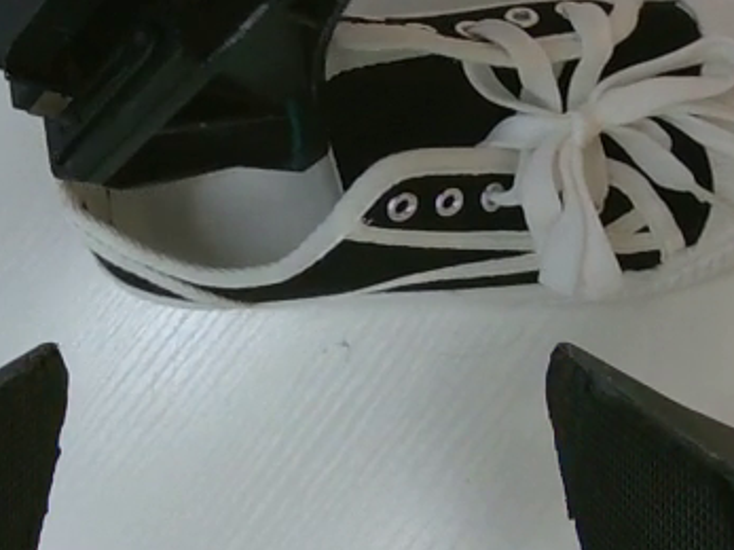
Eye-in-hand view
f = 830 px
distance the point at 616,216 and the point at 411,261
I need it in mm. It comes to 63 millimetres.
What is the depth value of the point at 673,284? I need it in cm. Its depth is about 27.4 centimetres.
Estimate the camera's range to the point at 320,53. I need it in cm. Its depth is about 17.5 centimetres.
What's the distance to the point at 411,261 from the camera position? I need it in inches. It's about 9.2 inches away.
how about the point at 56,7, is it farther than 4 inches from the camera Yes
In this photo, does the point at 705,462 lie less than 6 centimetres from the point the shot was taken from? No
